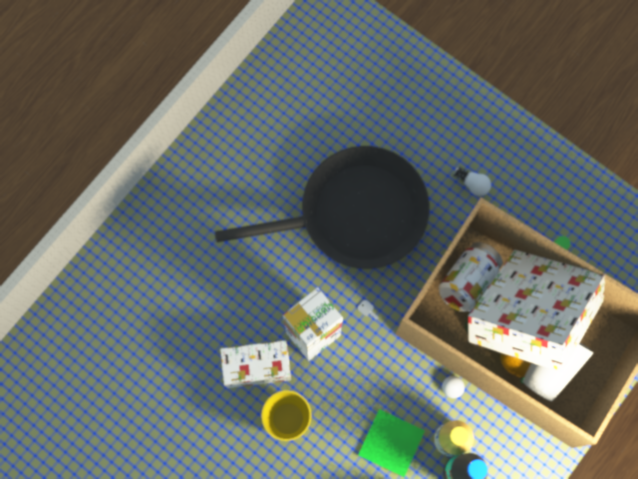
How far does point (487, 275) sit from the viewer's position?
1874 millimetres

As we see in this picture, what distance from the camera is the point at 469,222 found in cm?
185.5

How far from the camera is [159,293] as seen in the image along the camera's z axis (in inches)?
78.67

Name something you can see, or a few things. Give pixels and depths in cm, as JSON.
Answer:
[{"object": "box", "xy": [255, 364], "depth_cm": 189.4}, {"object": "cup", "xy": [286, 415], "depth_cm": 194.2}]

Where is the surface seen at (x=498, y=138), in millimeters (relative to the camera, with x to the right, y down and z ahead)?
(351, -197, 2070)

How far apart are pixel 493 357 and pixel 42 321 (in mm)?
844

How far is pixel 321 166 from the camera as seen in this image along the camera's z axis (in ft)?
6.602

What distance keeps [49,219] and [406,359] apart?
4.111ft

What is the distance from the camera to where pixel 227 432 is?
193.8 cm

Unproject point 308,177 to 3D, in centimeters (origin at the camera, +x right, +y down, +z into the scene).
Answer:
(-2.0, -12.0, 205.2)

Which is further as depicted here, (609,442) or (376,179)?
(609,442)

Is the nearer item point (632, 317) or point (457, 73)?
point (632, 317)

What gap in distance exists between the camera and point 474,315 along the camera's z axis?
1789 mm

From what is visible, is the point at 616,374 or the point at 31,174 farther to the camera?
the point at 31,174

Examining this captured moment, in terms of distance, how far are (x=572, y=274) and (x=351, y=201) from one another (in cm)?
44.6

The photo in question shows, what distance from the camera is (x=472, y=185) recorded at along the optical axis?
2.014 m

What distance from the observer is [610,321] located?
198.3cm

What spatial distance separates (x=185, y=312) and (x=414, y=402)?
0.456 m
